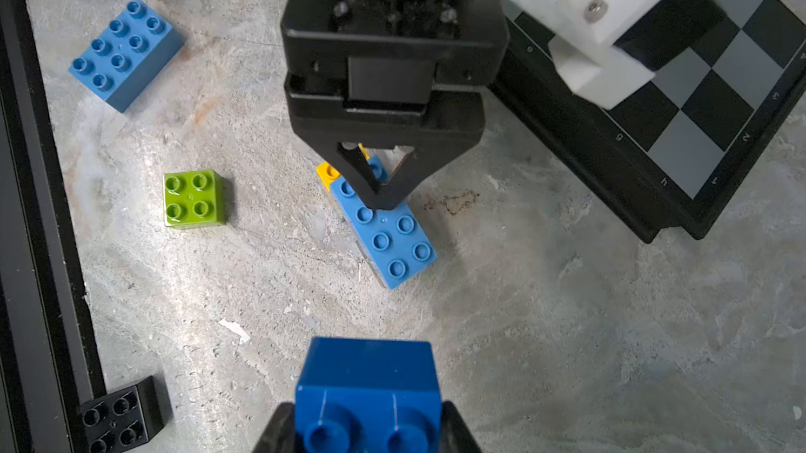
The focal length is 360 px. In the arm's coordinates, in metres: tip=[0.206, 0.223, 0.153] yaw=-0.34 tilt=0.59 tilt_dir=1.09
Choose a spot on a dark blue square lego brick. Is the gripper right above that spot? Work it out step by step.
Dark blue square lego brick: at (369, 399)
Where the gripper would land: (362, 420)
Offset right in the image ≈ 0.000 m
Offset up in the image ≈ 0.012 m
Image right, in the arm's axes = (cos(yaw), sin(yaw)) = (cos(-0.34), sin(-0.34)) = (0.943, -0.333)
Image up, in the arm's axes = (-sin(yaw), cos(yaw)) = (0.333, 0.943)
Move = offset right × image right + offset up × image up = 0.000 × (0.943, -0.333) + 0.012 × (0.333, 0.943) = (0.004, 0.011) m
Target = tip + move = (0.206, 0.223) + (0.004, 0.011) = (0.210, 0.234) m
Distance to move = √(0.004² + 0.011²) = 0.012 m
Lined up (within 0.02 m)? 0.012 < 0.02, so yes
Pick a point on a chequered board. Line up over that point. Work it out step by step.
Chequered board: at (707, 117)
Where the gripper would land: (362, 420)
Offset right in the image ≈ 0.244 m
Offset up in the image ≈ 0.130 m
Image right, in the arm's axes = (cos(yaw), sin(yaw)) = (cos(-0.34), sin(-0.34)) = (0.943, -0.333)
Image up, in the arm's axes = (-sin(yaw), cos(yaw)) = (0.333, 0.943)
Move = offset right × image right + offset up × image up = 0.244 × (0.943, -0.333) + 0.130 × (0.333, 0.943) = (0.273, 0.041) m
Target = tip + move = (0.206, 0.223) + (0.273, 0.041) = (0.479, 0.264) m
Distance to move = √(0.273² + 0.041²) = 0.276 m
Lined up before moving (within 0.02 m)? 0.276 ≥ 0.02, so no
